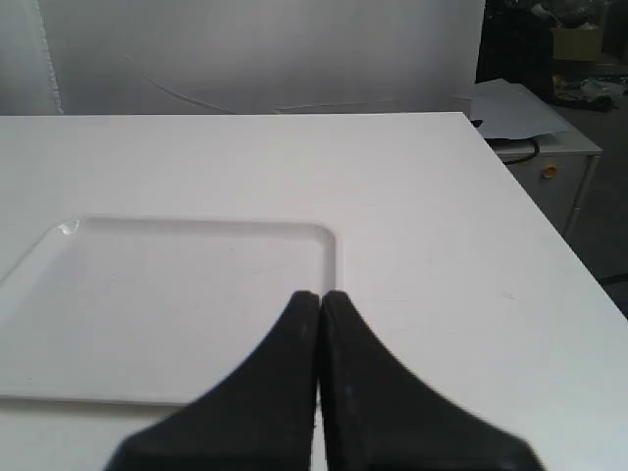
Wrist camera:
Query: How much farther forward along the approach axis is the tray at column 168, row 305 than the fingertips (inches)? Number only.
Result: 8
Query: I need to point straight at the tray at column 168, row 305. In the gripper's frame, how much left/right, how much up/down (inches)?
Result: left 4 / down 5
